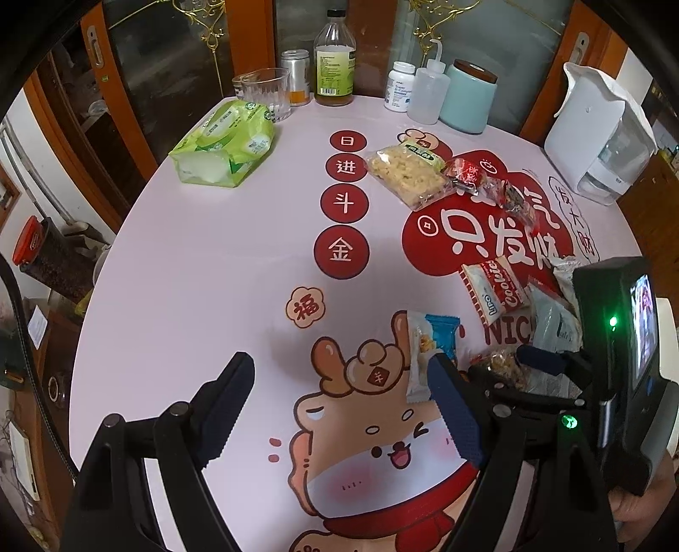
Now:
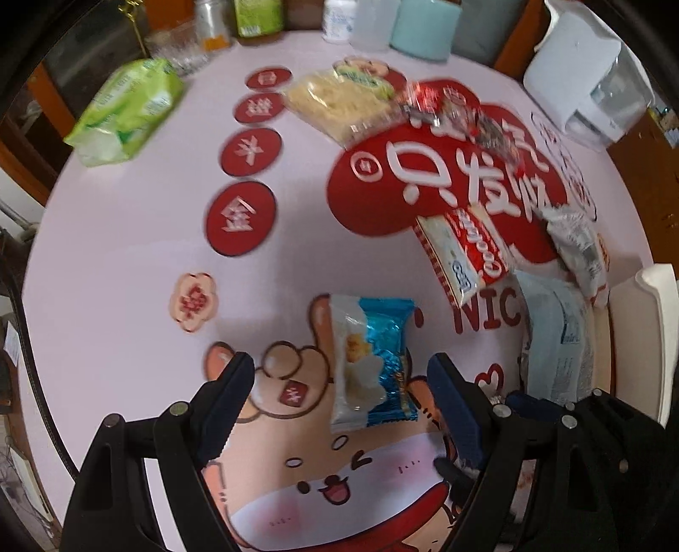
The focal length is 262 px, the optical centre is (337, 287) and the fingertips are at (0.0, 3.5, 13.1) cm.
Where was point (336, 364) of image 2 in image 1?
[412, 355]
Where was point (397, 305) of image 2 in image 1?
[449, 321]
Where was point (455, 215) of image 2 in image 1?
[487, 264]
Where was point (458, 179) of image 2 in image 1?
[489, 238]
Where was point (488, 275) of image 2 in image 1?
[508, 305]
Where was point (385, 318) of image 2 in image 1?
[443, 327]
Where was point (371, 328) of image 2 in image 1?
[434, 332]
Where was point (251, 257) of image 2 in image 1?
[351, 281]
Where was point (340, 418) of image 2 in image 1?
[413, 391]
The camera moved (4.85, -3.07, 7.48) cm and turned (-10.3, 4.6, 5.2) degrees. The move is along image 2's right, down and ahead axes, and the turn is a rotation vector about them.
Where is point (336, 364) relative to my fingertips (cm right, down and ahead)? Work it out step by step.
Match in image 1: (412, 355)
Lens distortion: small
With the camera's turn undone = (412, 355) rotated by (10.3, -4.6, -5.2) degrees = (391, 300)
Parallax in y = 300 − 364 = -64 px
Pixels from centre = 300 − 287 = 13 px
Depth = (focal length × move down − pixels from centre × move ahead) ÷ parallax = (262 × (-3.07) − 13 × 7.48) ÷ (-64) = (-804.34 − 97.24) ÷ (-64) = -901.58 ÷ (-64) = 14.1 cm
Right of the camera ≈ -0.1 cm
Down from the camera ≈ 4.3 cm
Offset = (right, down, depth) − fingertips = (-0.1, 4.3, 14.1) − (0.0, 3.5, 13.1) = (-0.1, 0.8, 1.0) cm
Would the fingertips close on that exact spot? maybe
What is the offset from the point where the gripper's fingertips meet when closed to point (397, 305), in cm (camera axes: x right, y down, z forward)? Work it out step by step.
Match in image 1: (449, 321)
Lens distortion: small
With the camera's turn undone = (449, 321) rotated by (10.3, -4.6, -5.2) degrees = (425, 264)
Parallax in y = 264 − 305 = -41 px
Pixels from centre = 264 − 287 = -23 px
Depth = (focal length × move down − pixels from centre × move ahead) ÷ parallax = (262 × (-3.07) − (-23) × 7.48) ÷ (-41) = (-804.34 − (-172.04)) ÷ (-41) = -632.3 ÷ (-41) = 15.4 cm
Right of the camera = (x − centre x) × depth ÷ focal length = (397 − 337) × 15.4 ÷ 262 = 3.5 cm
Down from the camera = (y − centre y) × depth ÷ focal length = (305 − 287) × 15.4 ÷ 262 = 1.1 cm
Offset = (right, down, depth) − fingertips = (3.5, 1.1, 15.4) − (0.0, 3.5, 13.1) = (3.5, -2.4, 2.3) cm
Would the fingertips close on that exact spot? no
